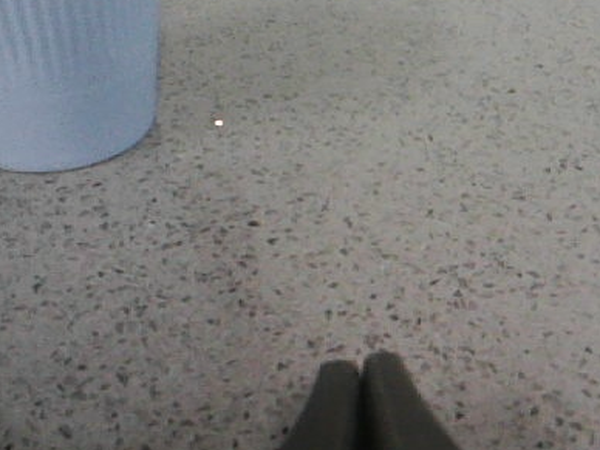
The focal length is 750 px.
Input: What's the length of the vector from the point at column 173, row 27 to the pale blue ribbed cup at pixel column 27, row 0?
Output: Roughly 11.7 centimeters
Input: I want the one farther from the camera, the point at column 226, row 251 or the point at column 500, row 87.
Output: The point at column 500, row 87
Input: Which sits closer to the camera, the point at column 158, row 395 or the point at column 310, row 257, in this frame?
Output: The point at column 158, row 395
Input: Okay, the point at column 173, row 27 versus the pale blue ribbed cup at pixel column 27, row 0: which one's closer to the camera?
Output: The pale blue ribbed cup at pixel column 27, row 0
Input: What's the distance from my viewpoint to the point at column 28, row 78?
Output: Roughly 19.6 centimeters
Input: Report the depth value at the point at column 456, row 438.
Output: Roughly 14.9 centimeters
